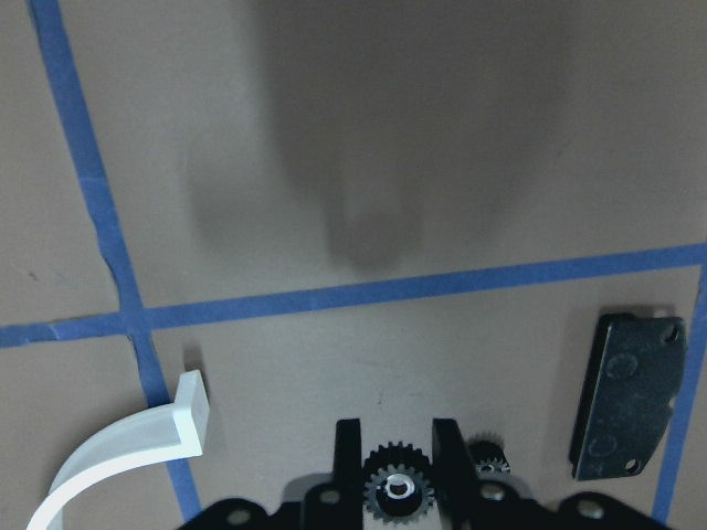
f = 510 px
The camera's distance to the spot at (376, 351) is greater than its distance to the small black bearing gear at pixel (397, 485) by 2.6 inches.
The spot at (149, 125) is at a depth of 7.0 inches.
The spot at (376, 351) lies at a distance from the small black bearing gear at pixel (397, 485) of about 2.9 inches.
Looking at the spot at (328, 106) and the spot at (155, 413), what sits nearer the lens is the spot at (328, 106).
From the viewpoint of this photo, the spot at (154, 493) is 9.6 inches away.
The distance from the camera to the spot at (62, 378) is 8.4 inches.
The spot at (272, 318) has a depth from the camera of 8.3 inches.
